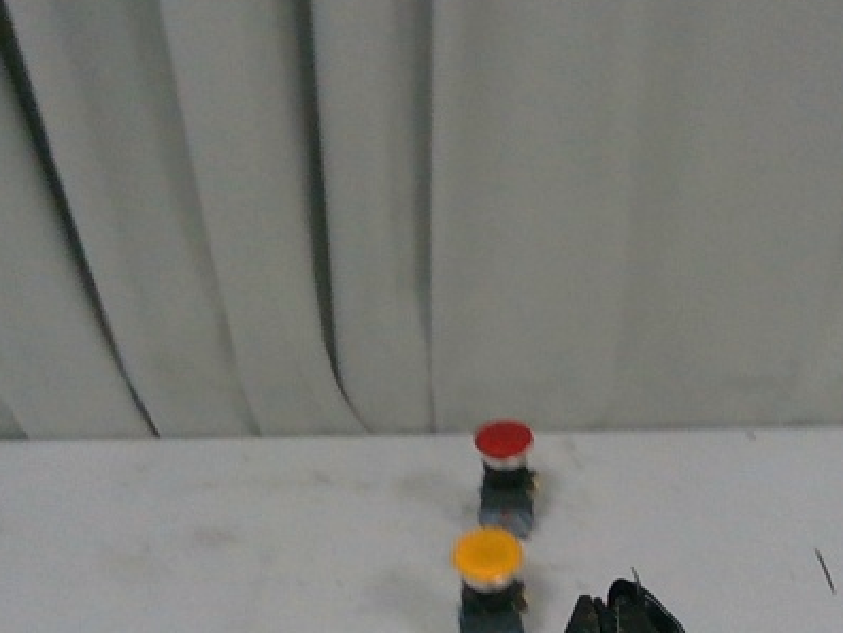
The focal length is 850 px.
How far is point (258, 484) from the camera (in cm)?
64.8
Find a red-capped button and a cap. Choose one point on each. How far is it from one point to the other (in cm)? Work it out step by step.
Red-capped button: at (503, 437), depth ~ 55.8 cm
Cap: at (488, 555), depth ~ 46.1 cm
Gap across the image ~ 6.2 cm
Depth gap = 55.8 - 46.1 = 9.7 cm
Straight-line distance = sqrt(gap across the image**2 + depth gap**2) = sqrt(6.2**2 + 9.7**2) = 11.5 cm
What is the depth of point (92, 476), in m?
0.664
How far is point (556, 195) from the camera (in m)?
0.553
